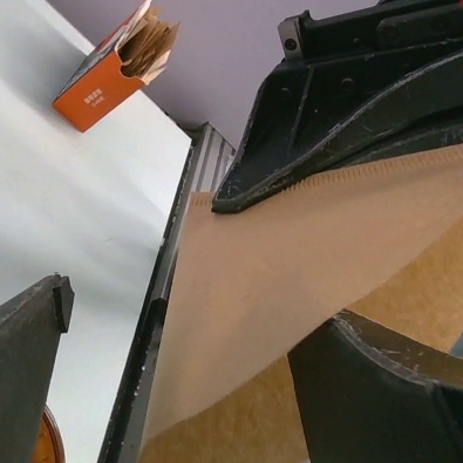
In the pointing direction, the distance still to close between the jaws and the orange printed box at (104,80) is 15.8 in.
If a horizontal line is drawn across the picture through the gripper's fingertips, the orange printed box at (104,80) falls above it.
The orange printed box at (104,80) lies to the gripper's left.
